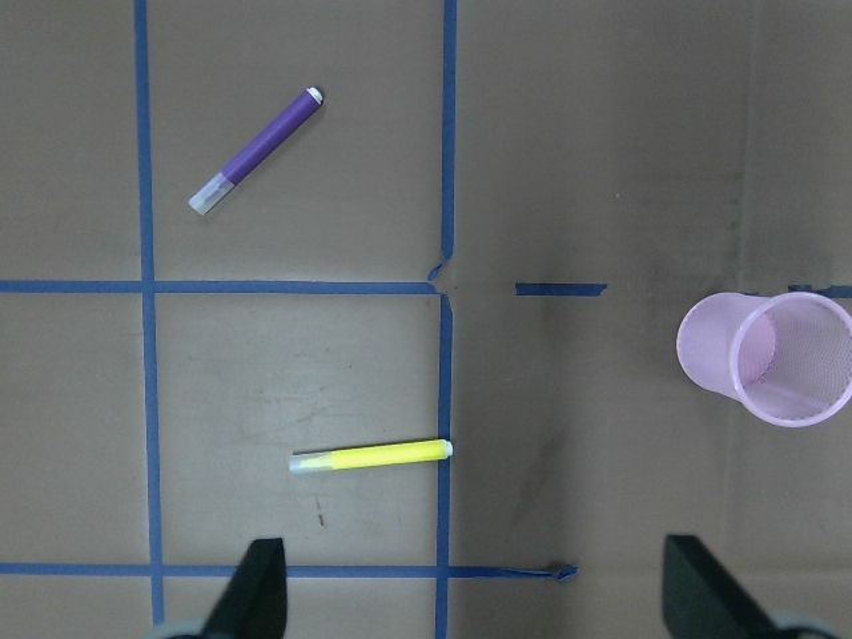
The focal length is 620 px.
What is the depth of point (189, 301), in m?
0.496
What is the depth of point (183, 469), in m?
0.508
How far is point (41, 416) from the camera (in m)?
0.503
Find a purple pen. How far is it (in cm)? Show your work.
Position in the image: (309, 100)
Edges: (194, 209), (319, 91)
Apparent size = √((319 − 194)² + (209 − 91)²) = 172 px
Physical size ≈ 13.4 cm
Distance from the camera = focal length × physical size / apparent size = 620 × 13.4 / 172 = 48.3 cm
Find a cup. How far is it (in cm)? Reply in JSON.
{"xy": [776, 353], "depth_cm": 49.5}
